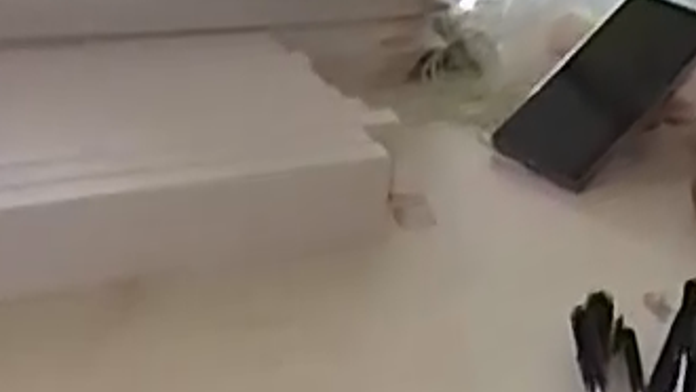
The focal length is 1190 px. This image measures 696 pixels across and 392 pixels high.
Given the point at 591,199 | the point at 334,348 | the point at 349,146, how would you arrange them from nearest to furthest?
the point at 334,348, the point at 349,146, the point at 591,199

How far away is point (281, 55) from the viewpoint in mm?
777

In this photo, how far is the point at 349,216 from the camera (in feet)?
2.119

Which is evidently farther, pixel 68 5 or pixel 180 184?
pixel 68 5

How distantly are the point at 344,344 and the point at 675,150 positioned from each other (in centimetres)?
27.1

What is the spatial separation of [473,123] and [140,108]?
0.215 m

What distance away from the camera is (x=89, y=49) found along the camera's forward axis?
29.63 inches

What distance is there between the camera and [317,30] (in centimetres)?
76.8

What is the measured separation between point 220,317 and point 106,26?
255mm

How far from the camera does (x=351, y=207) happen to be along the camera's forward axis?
645 mm

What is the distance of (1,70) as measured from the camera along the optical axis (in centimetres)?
72.0

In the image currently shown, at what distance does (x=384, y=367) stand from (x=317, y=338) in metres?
0.043

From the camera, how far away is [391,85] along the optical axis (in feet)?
2.705

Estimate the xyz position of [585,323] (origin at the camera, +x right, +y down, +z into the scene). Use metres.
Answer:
(0.113, 0.061, 0.562)

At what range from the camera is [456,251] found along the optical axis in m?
0.677

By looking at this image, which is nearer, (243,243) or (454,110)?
(243,243)

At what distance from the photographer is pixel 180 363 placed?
571 mm

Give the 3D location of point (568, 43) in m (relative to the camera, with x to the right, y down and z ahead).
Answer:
(0.144, -0.100, 0.769)

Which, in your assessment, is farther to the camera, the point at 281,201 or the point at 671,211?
the point at 671,211

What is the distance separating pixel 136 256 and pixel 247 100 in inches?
6.37

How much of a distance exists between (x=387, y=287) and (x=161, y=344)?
0.393ft

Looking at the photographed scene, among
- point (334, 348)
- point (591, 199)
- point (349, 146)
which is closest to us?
point (334, 348)

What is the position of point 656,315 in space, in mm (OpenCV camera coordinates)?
(159, 61, 606)
